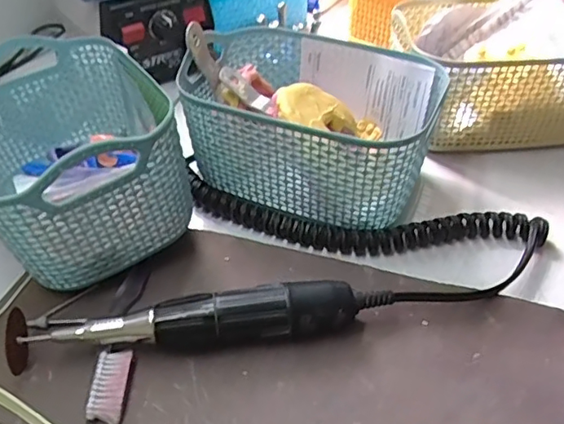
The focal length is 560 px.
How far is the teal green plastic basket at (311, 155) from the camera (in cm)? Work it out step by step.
Edge pixels: (175, 80), (428, 142)
Actual span ≈ 18.3 cm
Apparent span = sqrt((428 - 175)^2 + (142 - 80)^2) = 260 px
Depth = focal length * actual span / apparent span = 560 * 18.3 / 260 = 39.4 cm
